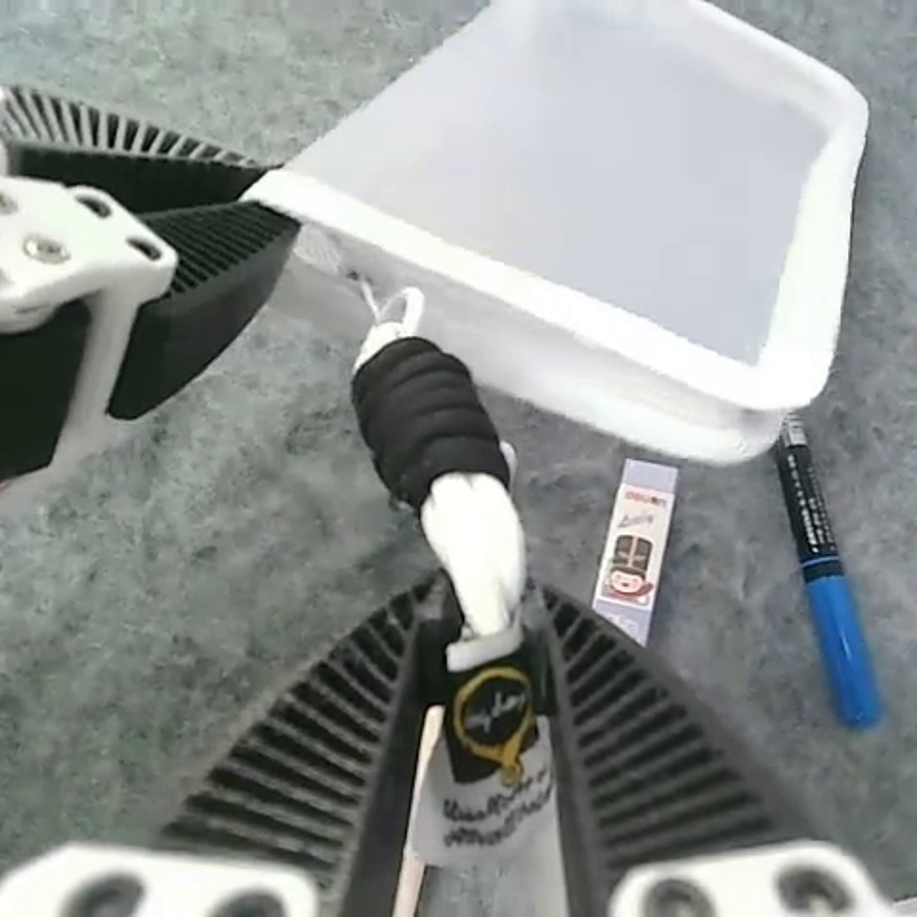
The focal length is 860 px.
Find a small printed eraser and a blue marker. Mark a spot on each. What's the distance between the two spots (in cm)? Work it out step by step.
Small printed eraser: pixel (635, 545), depth ≈ 23.7 cm
Blue marker: pixel (826, 591), depth ≈ 24.0 cm
Difference across the image ≈ 5.5 cm
Depth difference = 24.0 - 23.7 = 0.3 cm
Straight-line distance = √(difference across the image² + depth difference²) = √(5.5² + 0.3²) = 5.5 cm
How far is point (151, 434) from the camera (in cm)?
25.2
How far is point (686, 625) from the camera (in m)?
0.242
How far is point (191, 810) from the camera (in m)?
0.082
